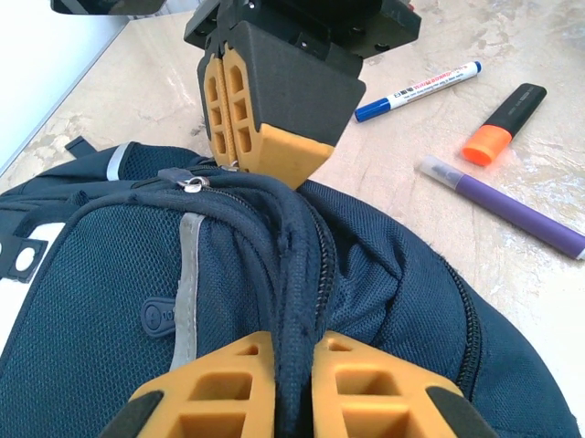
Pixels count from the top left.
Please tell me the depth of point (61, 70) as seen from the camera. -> 60 centimetres
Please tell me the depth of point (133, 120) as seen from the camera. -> 46 centimetres
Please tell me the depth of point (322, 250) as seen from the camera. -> 9 centimetres
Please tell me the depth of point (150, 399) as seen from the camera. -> 6 centimetres
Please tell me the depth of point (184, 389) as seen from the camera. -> 6 centimetres
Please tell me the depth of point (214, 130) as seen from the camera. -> 14 centimetres
